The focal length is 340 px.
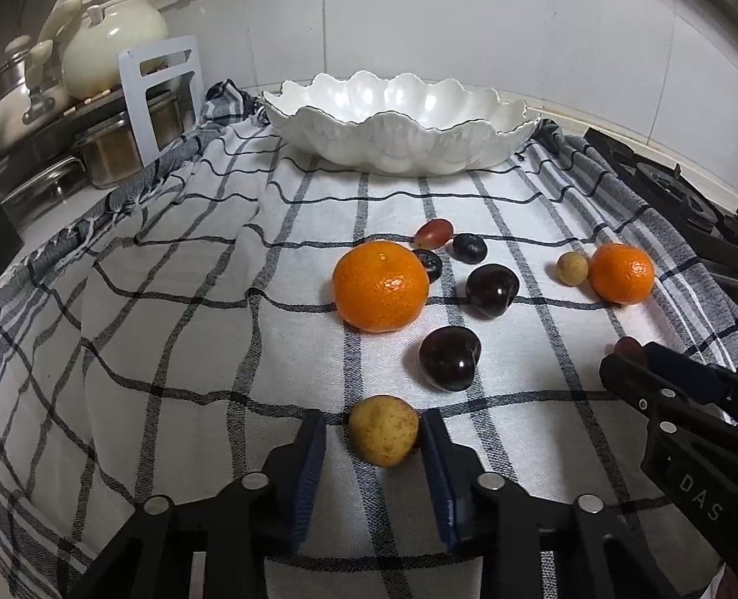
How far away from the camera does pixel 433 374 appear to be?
13.0 cm

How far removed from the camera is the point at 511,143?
0.250 metres

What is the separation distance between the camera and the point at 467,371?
127 millimetres

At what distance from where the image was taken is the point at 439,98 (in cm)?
39.8

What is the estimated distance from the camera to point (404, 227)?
22.9 centimetres

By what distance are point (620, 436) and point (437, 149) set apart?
22.3cm

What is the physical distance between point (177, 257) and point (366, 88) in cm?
34.4

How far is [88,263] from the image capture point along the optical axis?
8.43 inches

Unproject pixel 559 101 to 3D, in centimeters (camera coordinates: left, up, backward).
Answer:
(-30.7, 33.4, -42.1)

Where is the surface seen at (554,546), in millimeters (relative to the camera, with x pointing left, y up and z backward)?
(-44, -57, -55)

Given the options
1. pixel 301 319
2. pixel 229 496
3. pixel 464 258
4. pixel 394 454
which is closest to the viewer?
pixel 229 496

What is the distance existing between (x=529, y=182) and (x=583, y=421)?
0.784 ft

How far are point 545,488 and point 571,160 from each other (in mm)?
357

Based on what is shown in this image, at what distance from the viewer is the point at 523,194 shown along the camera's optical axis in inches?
10.82

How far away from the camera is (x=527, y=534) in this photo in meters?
0.052

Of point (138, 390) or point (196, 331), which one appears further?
point (196, 331)

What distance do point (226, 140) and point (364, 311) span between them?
1.114 feet

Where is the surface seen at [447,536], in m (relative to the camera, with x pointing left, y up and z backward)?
(-0.018, -0.055, -0.063)

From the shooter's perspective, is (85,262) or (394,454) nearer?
(394,454)

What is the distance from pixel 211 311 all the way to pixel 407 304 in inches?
4.23

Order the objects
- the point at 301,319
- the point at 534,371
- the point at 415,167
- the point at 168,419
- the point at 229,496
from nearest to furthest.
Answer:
the point at 229,496
the point at 168,419
the point at 534,371
the point at 301,319
the point at 415,167

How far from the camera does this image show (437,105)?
0.400 meters

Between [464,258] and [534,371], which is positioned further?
[464,258]
